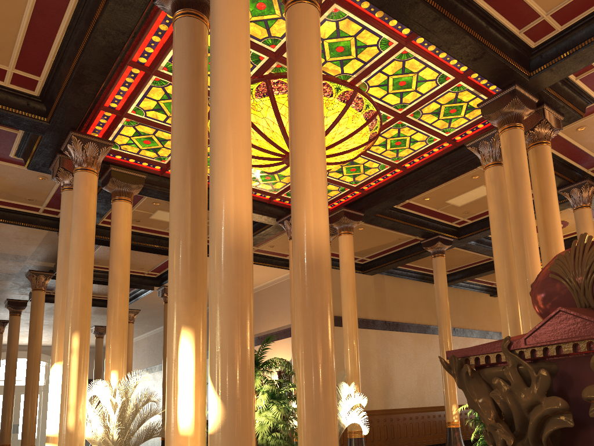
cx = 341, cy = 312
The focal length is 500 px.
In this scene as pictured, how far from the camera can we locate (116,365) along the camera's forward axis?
8606 millimetres

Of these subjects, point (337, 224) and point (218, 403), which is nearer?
point (218, 403)

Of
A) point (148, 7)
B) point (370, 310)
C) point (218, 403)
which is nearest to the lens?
point (218, 403)

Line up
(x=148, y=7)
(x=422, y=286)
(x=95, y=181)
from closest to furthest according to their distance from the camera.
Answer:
(x=148, y=7), (x=95, y=181), (x=422, y=286)

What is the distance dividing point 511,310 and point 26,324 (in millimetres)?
23942

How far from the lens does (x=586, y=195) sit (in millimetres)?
10860

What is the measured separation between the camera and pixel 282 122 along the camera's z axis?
7.75 metres

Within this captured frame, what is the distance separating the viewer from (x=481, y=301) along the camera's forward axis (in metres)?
21.6

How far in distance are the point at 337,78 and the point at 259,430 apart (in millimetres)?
5388

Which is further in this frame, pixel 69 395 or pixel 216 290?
pixel 69 395

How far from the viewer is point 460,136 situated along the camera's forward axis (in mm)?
9289

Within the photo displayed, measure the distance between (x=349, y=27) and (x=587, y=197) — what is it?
6930 millimetres

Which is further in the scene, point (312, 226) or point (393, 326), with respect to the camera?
point (393, 326)

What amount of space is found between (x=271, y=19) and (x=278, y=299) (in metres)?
12.7

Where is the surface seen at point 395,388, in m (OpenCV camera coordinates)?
(2.04, 2.59, 17.25)

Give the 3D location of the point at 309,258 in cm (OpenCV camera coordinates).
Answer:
(-25, -48, 448)

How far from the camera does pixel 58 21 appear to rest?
6.15 m

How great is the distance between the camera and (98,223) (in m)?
12.3

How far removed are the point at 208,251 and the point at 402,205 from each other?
5.71m

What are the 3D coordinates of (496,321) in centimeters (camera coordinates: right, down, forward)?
(699, 37, 2207)

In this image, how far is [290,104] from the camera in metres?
4.85

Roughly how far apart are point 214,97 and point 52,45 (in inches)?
154

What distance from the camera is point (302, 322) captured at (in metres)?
4.40
